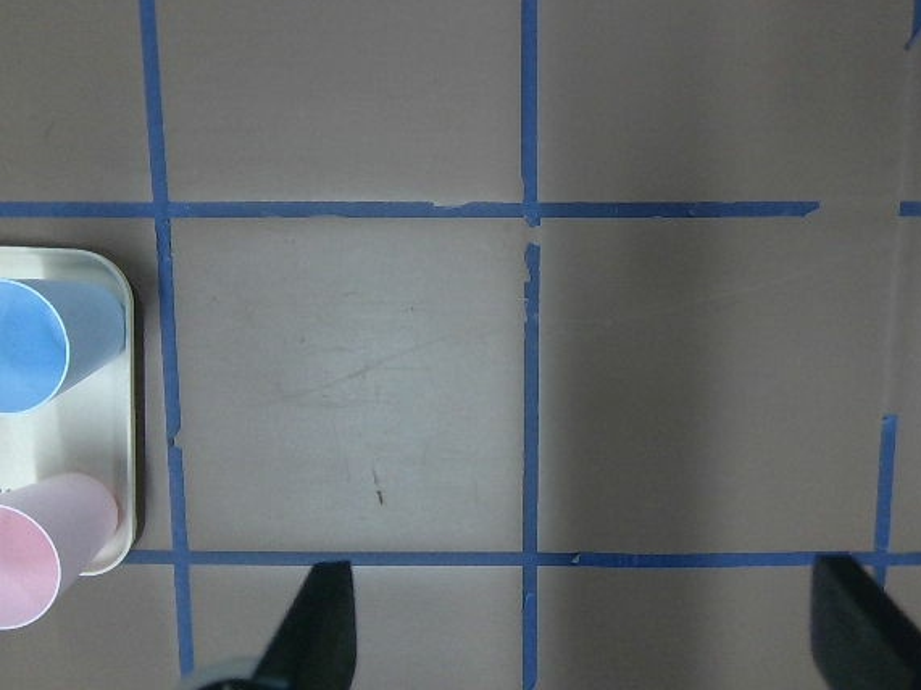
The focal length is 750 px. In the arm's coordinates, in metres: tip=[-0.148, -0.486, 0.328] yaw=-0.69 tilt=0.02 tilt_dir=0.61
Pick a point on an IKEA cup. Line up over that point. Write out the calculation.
IKEA cup: pixel (62, 328)
Where the gripper would land: (540, 346)
Gap right in the picture ≈ -0.261 m
Gap up in the picture ≈ 0.029 m
Picture right, in the arm's axes = (cos(yaw), sin(yaw)) = (cos(-0.69), sin(-0.69)) = (0.771, -0.637)
Picture up, in the arm's axes = (-sin(yaw), cos(yaw)) = (0.637, 0.771)
Move = gap right × picture right + gap up × picture up = -0.261 × (0.771, -0.637) + 0.029 × (0.637, 0.771) = (-0.183, 0.189) m
Target = tip + move = (-0.148, -0.486) + (-0.183, 0.189) = (-0.331, -0.297) m
Distance to move = √((-0.183)² + 0.189²) = 0.263 m
Lined up before moving (within 0.02 m)? 0.263 ≥ 0.02, so no
